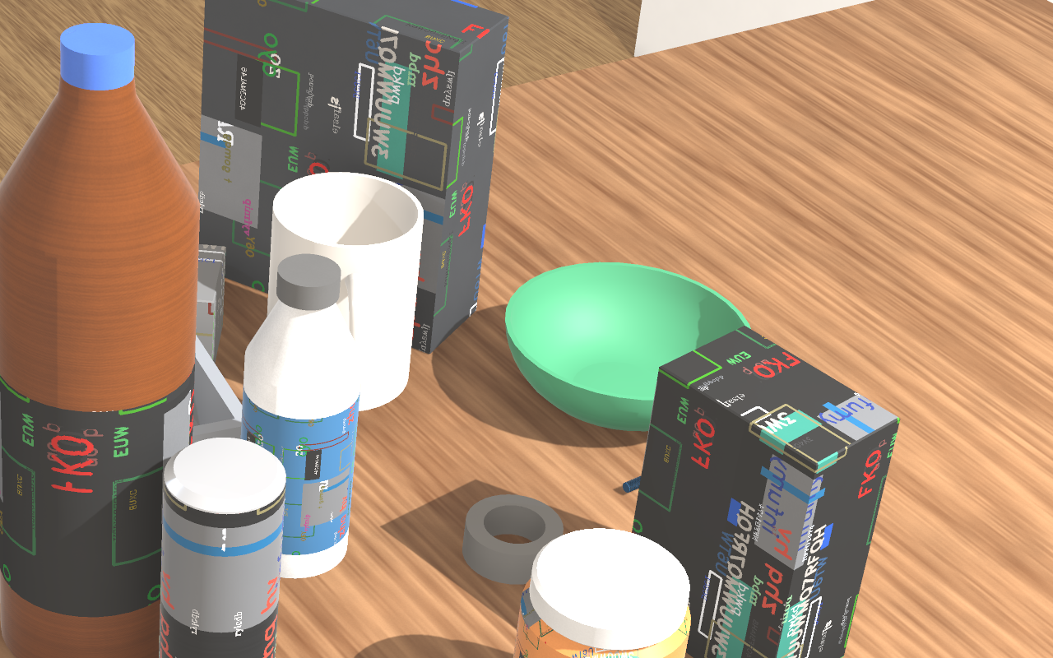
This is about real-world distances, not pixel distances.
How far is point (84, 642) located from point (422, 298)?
I get 33.8 cm.
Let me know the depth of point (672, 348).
About 134.4 cm from the camera.
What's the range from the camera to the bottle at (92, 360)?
Estimated at 97.2 cm.
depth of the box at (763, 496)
I'd say 105.6 cm.
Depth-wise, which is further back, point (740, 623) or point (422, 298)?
Point (422, 298) is more distant.
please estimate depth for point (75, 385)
Close to 97.8 cm.
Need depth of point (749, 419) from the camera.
104.9 cm from the camera.
